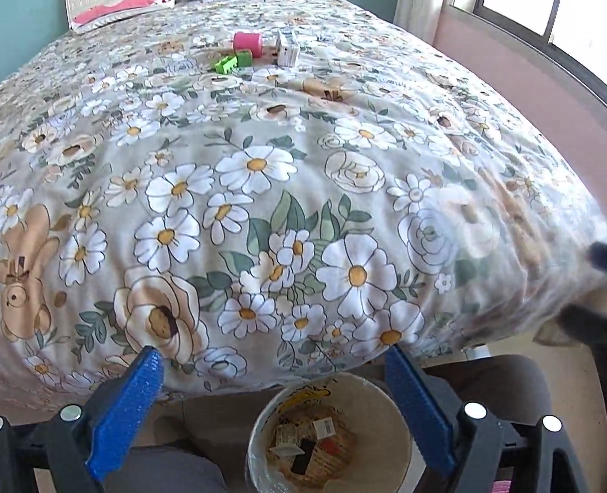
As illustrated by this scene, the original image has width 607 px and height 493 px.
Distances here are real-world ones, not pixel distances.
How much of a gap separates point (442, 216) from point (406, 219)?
4.2cm

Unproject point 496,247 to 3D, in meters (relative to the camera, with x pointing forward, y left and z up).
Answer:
(0.296, -0.218, 0.002)

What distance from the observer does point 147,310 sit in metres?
0.235

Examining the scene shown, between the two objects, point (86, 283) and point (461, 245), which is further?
point (461, 245)

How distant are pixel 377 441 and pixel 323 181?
0.468 metres

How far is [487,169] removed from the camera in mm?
387

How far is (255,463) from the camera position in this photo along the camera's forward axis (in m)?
0.345

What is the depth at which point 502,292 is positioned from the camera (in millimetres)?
303

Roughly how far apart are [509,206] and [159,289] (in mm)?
433

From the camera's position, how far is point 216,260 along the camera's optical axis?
9.89 inches

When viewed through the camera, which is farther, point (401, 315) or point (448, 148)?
point (448, 148)

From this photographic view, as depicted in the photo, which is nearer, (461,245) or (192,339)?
(192,339)

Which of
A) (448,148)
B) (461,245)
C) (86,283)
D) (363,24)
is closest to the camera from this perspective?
(86,283)

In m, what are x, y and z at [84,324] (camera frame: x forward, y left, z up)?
(0.220, 0.199, -0.069)

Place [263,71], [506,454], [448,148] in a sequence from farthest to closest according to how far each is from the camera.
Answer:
[263,71]
[448,148]
[506,454]

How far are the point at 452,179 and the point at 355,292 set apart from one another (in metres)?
0.193

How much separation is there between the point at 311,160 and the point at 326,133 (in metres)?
0.060

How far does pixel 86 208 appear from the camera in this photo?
264 mm

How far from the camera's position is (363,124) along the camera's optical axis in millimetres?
390

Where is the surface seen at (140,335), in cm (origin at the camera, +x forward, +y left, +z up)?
(23.4, 14.3, -7.8)

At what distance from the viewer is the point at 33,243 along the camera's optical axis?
23.8 cm

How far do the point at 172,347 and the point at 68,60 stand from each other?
120.1 cm

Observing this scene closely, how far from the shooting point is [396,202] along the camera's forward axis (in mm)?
298
